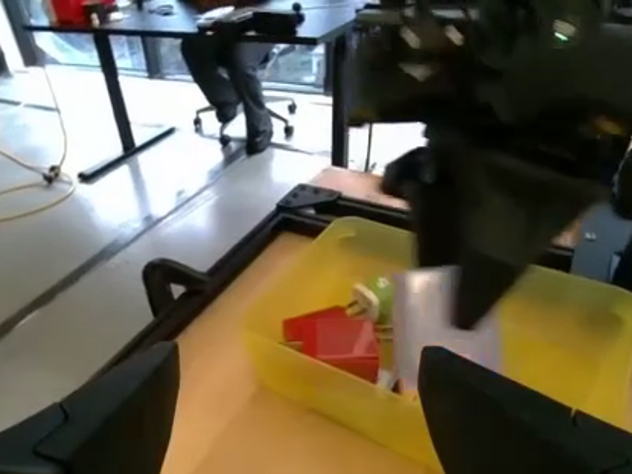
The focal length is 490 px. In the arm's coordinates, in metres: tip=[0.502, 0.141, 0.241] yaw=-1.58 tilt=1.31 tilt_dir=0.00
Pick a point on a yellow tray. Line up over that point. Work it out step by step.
Yellow tray: pixel (570, 317)
Going straight down, the gripper lands: below the image
Gap right in the image ~ 0.248 m
Gap up in the image ~ 0.242 m
Image right, in the arm's axes = (cos(yaw), sin(yaw)) = (cos(-1.58), sin(-1.58)) = (-0.009, -1.000)
Image up, in the arm's axes = (-sin(yaw), cos(yaw)) = (1.000, -0.009)
Move = gap right * image right + gap up * image up = 0.248 * (-0.009, -1.000) + 0.242 * (1.000, -0.009) = (0.240, -0.250) m
New position = tip + move = (0.502, 0.141) + (0.240, -0.250) = (0.742, -0.109) m
Length of the move = sqrt(0.240**2 + (-0.250)**2) = 0.347 m
Lined up to begin with (within 0.02 m)? 0.347 >= 0.02, so no
